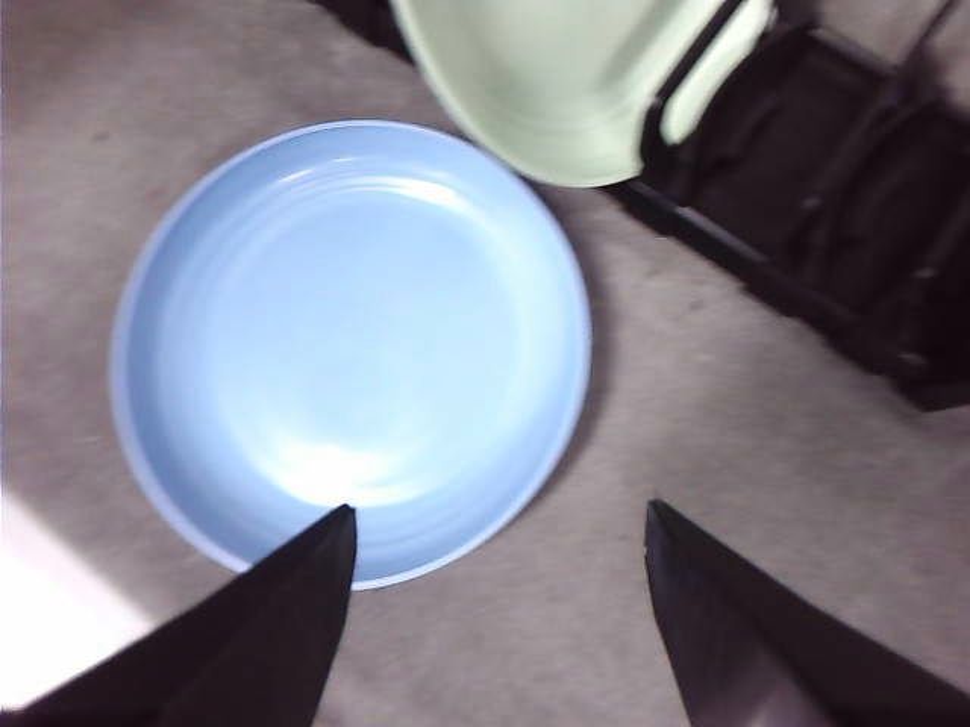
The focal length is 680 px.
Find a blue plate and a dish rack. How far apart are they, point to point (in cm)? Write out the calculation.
Blue plate: pixel (350, 349), depth: about 31.1 cm
Dish rack: pixel (849, 227), depth: about 28.9 cm
Offset in the image plane: about 22.1 cm
Depth offset = 31.1 - 28.9 = 2.2 cm
Distance = sqrt(offset in the image plane^2 + depth offset^2) = sqrt(22.1^2 + 2.2^2) = 22.2 cm
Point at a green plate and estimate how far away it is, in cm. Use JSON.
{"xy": [561, 78], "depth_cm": 28.2}
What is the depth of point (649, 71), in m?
0.298
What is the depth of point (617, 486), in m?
0.296
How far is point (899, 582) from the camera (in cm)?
28.1
